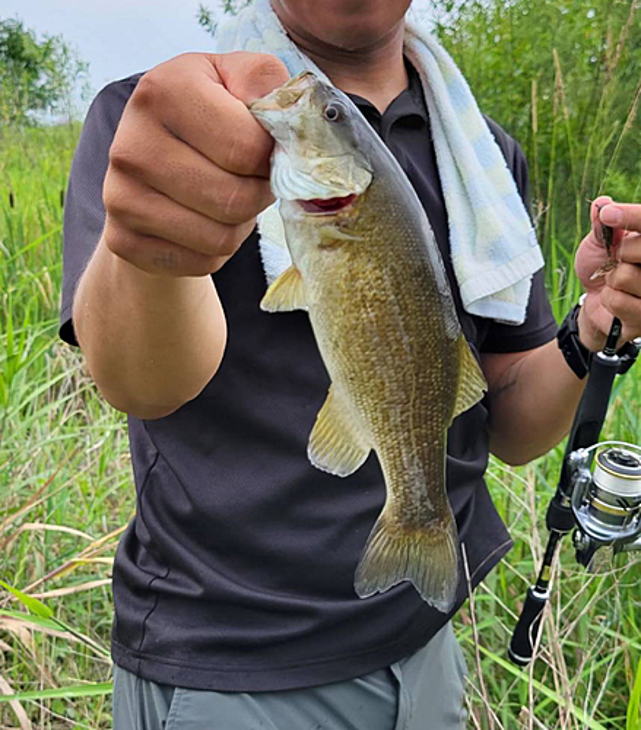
measured depth of the surface at 235,377 (mm):
1097
distance between the dark gray polo shirt seen at 253,473 and the surface at 408,551 (mm):
177
estimated 3D distance, the surface at 380,437 to the surface at 219,146 (mm):
309
the dark gray polo shirt distance from lens (mm):
1091
camera depth of the surface at 408,551 (mm):
1013
camera range to the surface at 380,437 (mm):
968
